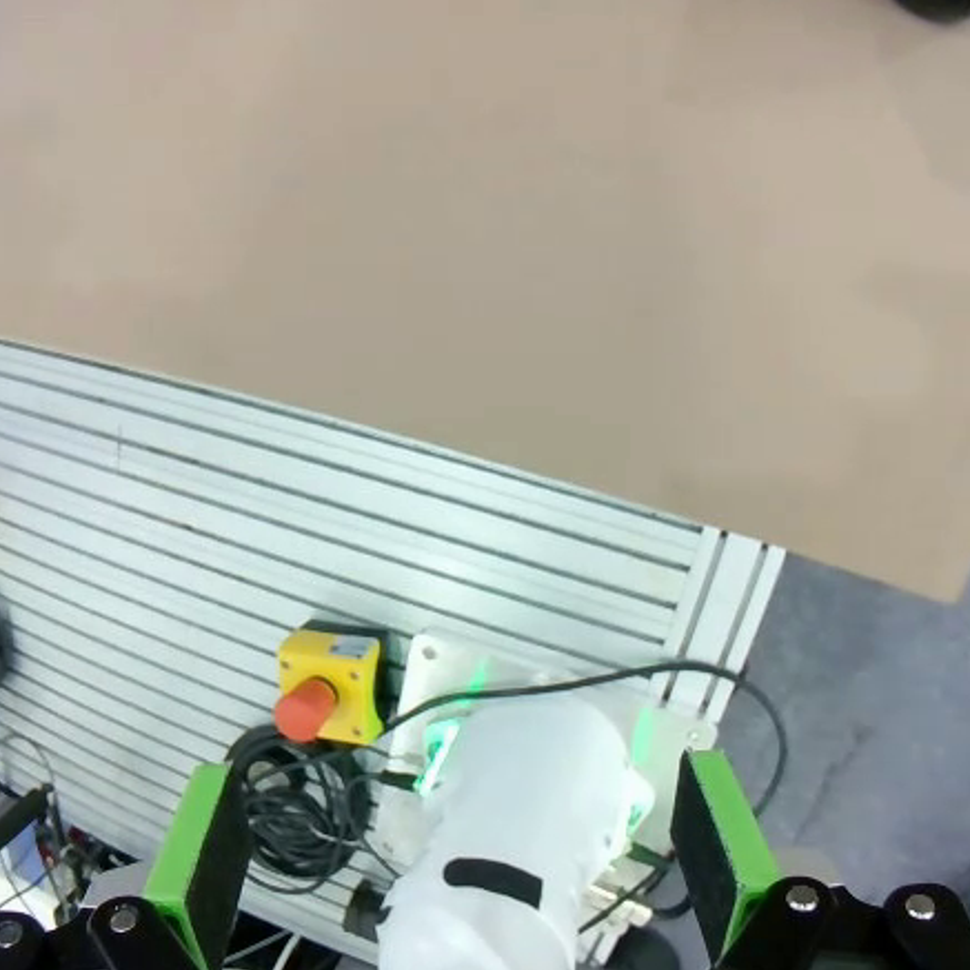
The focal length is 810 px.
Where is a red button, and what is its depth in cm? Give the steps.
Position in the image: (307, 706)
Opposite edges: (287, 735), (323, 679)
Apparent span = √((323 − 287)² + (735 − 679)²) = 67 px
Actual span ≈ 4.9 cm
Distance from the camera = focal length × actual span / apparent span = 810 × 4.9 / 67 = 59.2 cm
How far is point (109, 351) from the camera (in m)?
0.463
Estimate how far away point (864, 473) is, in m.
0.364
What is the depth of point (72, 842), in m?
0.864
